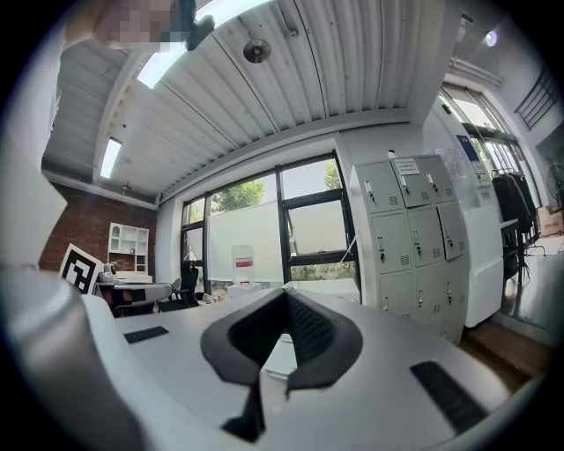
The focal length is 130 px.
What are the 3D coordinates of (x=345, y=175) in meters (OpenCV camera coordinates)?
(0.724, -0.578, 1.462)

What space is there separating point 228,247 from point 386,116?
322.6 cm

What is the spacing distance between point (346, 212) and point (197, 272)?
8.064 ft

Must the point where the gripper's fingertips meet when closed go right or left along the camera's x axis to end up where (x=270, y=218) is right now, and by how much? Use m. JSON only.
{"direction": "left", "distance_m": 0.215}

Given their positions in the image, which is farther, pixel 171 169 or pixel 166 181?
pixel 166 181

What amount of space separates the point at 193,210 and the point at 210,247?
3.812ft

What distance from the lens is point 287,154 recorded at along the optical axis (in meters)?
1.88

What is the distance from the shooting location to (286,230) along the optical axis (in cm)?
188.5

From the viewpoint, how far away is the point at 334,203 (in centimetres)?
182.4

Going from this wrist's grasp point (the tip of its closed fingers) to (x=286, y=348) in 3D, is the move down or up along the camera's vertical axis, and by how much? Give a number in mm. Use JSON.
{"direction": "down", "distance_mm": 554}

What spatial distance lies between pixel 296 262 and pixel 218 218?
177.9 cm

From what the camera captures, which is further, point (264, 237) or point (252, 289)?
point (264, 237)

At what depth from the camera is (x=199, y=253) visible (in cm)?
257.1

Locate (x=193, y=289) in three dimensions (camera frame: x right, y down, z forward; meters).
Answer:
(-1.499, 1.069, 1.808)

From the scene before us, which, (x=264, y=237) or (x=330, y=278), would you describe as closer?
(x=330, y=278)

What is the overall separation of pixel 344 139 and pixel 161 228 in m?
4.45

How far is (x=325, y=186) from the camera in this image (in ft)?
6.19

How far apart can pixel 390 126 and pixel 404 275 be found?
1925mm

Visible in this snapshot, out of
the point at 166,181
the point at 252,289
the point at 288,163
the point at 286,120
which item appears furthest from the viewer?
the point at 166,181

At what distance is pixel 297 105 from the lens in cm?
138.8

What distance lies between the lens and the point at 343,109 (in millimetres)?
1410

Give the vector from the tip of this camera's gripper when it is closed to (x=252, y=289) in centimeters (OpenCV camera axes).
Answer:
(-35.5, 67.2, 126.8)

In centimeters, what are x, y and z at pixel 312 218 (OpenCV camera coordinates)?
(40.0, -9.0, 192.8)

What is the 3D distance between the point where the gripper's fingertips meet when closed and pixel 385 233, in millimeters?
1032

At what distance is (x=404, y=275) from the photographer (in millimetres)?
730

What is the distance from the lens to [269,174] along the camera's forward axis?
2224mm

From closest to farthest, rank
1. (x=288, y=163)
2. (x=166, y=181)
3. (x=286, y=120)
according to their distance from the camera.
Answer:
(x=286, y=120) → (x=288, y=163) → (x=166, y=181)
